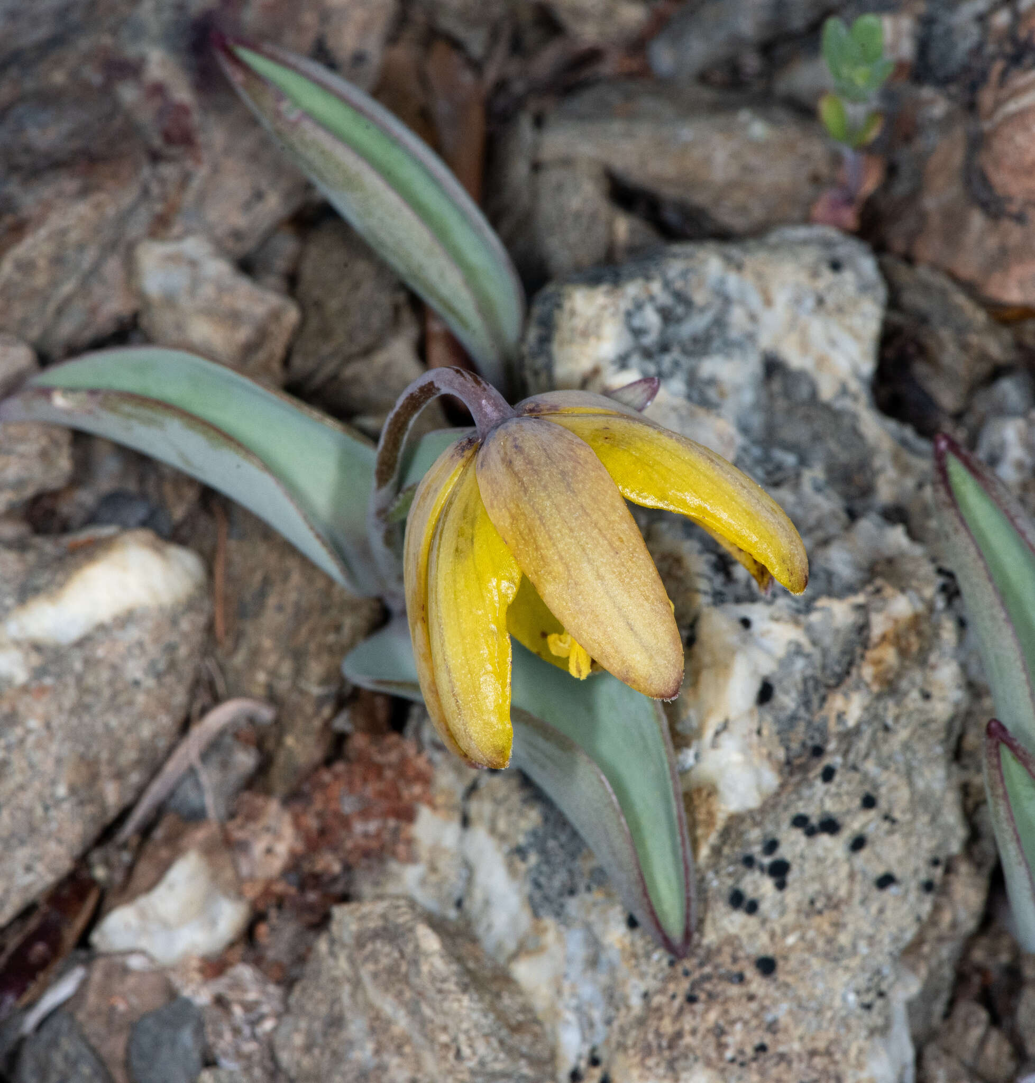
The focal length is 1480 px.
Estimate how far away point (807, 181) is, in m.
0.12
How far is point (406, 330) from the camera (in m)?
0.12
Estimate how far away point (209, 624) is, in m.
0.12
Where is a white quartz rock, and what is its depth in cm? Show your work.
Pixel: (176, 916)
Opposite edges: (90, 941), (243, 899)
Apparent size = sqrt((243 - 90)^2 + (941 - 899)^2) = 159 px
Physical size ≈ 1.2 cm
Distance from the camera = focal length * physical size / apparent size = 1480 * 1.2 / 159 = 11.2 cm
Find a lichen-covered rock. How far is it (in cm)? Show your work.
Pixel: (211, 308)
Opposite edges: (133, 256), (285, 355)
Apparent size = sqrt((285 - 133)^2 + (355 - 256)^2) = 181 px
Physical size ≈ 1.4 cm
Distance from the camera = focal length * physical size / apparent size = 1480 * 1.4 / 181 = 11.4 cm
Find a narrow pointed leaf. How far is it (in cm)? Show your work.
Pixel: (586, 772)
Opposite edges: (397, 620), (690, 866)
Apparent size = sqrt((690 - 397)^2 + (866 - 620)^2) = 383 px
Physical size ≈ 2.4 cm
Distance from the camera = focal length * physical size / apparent size = 1480 * 2.4 / 383 = 9.3 cm
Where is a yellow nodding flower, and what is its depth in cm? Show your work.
Pixel: (563, 557)
Opposite edges: (414, 648), (725, 462)
Apparent size = sqrt((725 - 414)^2 + (648 - 462)^2) = 362 px
Physical size ≈ 2.0 cm
Distance from the camera = focal length * physical size / apparent size = 1480 * 2.0 / 362 = 8.2 cm
